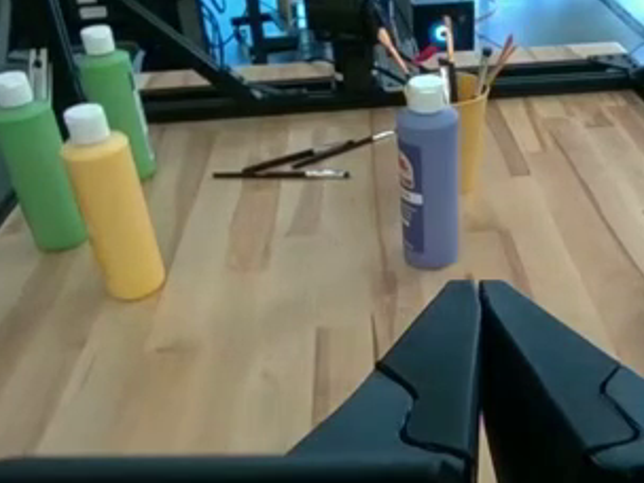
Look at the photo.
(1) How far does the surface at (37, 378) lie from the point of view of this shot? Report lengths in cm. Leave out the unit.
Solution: 54.0
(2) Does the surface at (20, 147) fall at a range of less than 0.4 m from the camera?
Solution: No
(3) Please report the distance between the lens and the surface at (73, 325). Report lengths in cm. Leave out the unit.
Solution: 58.6
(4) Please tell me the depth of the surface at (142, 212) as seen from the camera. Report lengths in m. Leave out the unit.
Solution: 0.577
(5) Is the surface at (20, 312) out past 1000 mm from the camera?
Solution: No
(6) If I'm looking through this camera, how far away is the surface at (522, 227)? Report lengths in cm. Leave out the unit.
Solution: 62.2
